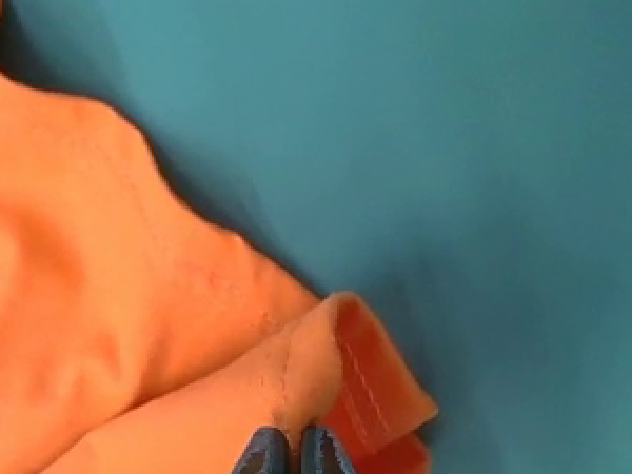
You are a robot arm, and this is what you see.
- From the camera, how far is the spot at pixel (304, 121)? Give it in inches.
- 7.4 inches.
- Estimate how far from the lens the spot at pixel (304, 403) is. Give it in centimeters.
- 14.8 centimeters.
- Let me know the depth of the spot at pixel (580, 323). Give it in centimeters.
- 16.5 centimeters.
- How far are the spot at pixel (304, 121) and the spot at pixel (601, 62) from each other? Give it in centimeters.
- 6.4 centimeters.
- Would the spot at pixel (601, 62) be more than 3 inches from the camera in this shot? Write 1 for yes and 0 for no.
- 1
